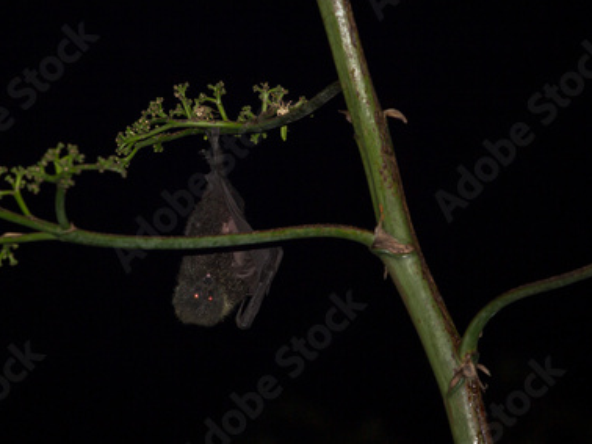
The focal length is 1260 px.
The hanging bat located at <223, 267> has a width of 9 centimeters.
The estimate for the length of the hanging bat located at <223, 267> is 18 centimeters.
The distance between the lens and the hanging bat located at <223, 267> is 120 centimeters.
